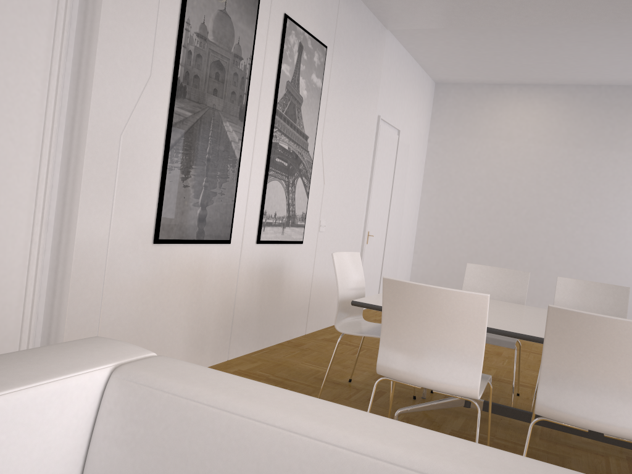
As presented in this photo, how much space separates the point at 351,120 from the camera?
5600mm

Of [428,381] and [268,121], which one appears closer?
[428,381]

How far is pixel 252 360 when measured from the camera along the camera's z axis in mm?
4149

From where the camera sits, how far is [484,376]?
8.83 ft

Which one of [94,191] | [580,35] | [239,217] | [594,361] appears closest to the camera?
[594,361]

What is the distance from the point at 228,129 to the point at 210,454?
3.02 metres

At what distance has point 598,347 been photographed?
6.97 feet

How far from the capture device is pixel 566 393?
2212mm

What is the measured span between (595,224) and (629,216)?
43 centimetres

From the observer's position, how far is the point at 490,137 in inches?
335

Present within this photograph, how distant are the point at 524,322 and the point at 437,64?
569 centimetres

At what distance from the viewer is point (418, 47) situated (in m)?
7.24

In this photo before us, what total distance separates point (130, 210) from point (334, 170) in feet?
8.81

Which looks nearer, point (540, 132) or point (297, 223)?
point (297, 223)

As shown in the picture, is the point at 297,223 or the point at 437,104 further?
the point at 437,104

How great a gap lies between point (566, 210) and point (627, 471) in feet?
18.6

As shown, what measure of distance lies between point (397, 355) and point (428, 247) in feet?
21.4

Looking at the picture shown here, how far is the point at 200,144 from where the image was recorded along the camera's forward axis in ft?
11.3

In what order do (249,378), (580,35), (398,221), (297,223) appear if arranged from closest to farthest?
1. (249,378)
2. (297,223)
3. (580,35)
4. (398,221)

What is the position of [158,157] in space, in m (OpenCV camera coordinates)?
(-0.91, -0.39, 3.15)

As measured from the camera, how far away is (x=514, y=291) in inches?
163

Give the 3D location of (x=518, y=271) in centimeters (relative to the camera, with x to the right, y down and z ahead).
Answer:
(155, 35, 418)

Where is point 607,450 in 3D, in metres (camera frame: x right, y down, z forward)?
(1.72, 1.32, 3.22)
